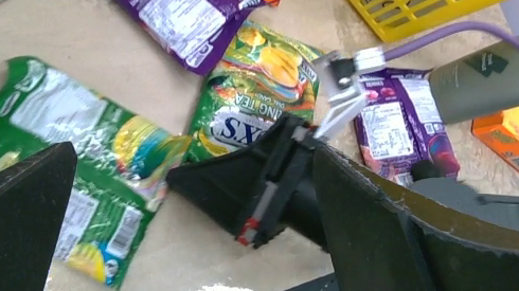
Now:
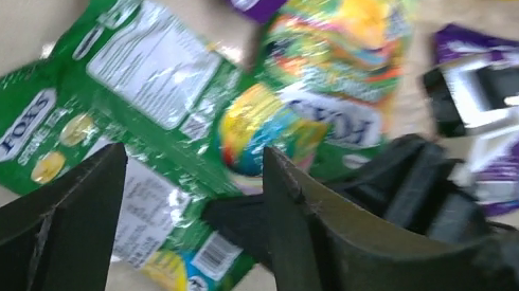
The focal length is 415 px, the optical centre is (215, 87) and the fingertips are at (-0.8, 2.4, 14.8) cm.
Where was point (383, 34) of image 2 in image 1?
[298, 77]
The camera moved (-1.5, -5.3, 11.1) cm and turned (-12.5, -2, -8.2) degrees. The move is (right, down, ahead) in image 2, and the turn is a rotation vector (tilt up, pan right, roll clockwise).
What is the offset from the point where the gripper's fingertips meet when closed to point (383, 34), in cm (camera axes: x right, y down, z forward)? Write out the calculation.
Match in image 1: (298, 77)
Lens distortion: small
With the camera's turn undone = (298, 77) rotated by (12.5, 2, 8.2) degrees = (323, -2)
Disparity in x = 323 - 383 = -60 px
Pixels from centre = 323 - 215 = 108 px
Depth = (focal length * move right - pixels from centre * move ahead) / disparity = (415 * (-1.5) - 108 * 11.1) / (-60) = (-622.5 - 1198.8) / (-60) = -1821.3 / (-60) = 30.4 cm
Right of the camera = (x - centre x) * depth / focal length = (383 - 215) * 30.4 / 415 = 12.3 cm
Down from the camera = (y - centre y) * depth / focal length = (34 - 87) * 30.4 / 415 = -3.9 cm
Offset = (right, down, depth) - fingertips = (12.3, -3.9, 30.4) - (-0.8, 2.4, 14.8) = (13.1, -6.3, 15.6) cm
Between the fingers? no
